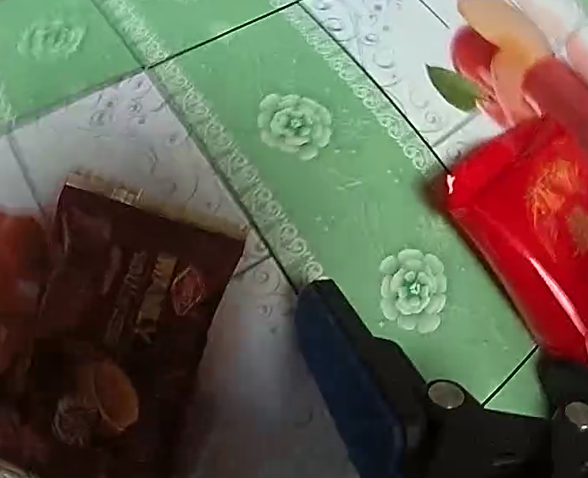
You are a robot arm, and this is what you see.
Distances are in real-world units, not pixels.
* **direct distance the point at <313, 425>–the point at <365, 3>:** 14 cm
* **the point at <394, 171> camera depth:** 15 cm
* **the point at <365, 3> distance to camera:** 18 cm
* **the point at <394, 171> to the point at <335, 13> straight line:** 6 cm
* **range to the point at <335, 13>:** 17 cm
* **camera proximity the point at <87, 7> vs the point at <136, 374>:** the point at <136, 374>
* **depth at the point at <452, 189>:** 14 cm
